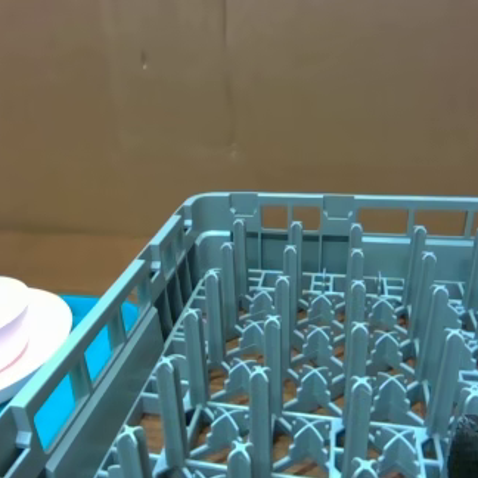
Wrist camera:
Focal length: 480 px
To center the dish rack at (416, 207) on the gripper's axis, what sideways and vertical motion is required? right 7.5 inches / down 2.8 inches
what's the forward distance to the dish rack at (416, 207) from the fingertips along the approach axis around 14.8 inches
